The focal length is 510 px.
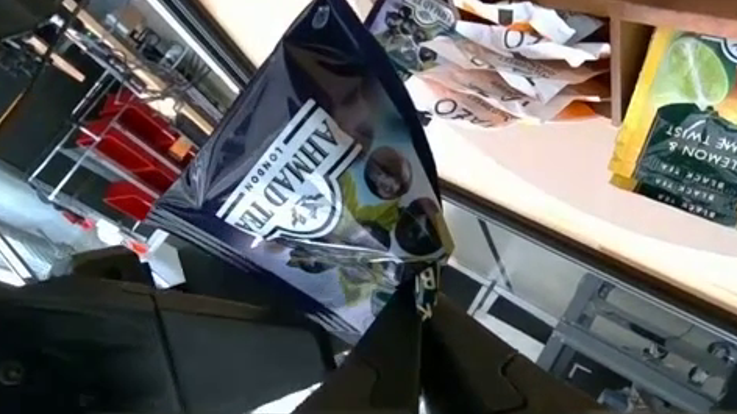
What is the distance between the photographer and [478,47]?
0.229 m

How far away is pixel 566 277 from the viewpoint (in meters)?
3.576

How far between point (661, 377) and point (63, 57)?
4721 mm

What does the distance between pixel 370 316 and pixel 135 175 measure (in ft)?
16.898

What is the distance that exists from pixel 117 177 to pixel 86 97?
0.760m

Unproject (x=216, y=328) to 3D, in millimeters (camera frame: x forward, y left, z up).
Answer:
(113, 34, -28)

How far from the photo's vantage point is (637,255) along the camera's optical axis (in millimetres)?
471

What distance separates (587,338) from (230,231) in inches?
111.79

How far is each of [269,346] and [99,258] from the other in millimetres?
95

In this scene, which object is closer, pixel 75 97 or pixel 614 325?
pixel 614 325

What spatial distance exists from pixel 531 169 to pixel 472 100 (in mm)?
253

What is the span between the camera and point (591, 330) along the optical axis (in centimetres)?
272.0

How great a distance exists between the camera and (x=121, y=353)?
11.7 cm

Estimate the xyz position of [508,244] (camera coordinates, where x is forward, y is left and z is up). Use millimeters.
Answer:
(3773, -1048, -283)

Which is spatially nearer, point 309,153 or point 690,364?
point 309,153

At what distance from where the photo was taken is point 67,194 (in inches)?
183.60

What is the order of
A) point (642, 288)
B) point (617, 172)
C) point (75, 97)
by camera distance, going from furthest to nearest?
1. point (75, 97)
2. point (642, 288)
3. point (617, 172)

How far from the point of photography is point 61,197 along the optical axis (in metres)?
4.646

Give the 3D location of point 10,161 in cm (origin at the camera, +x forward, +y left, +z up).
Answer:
(442.2, 312.4, 39.3)

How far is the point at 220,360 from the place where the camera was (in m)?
0.115

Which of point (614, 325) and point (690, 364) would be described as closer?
point (690, 364)

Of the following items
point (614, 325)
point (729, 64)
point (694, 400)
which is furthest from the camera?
point (614, 325)

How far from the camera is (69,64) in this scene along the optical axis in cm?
414.3
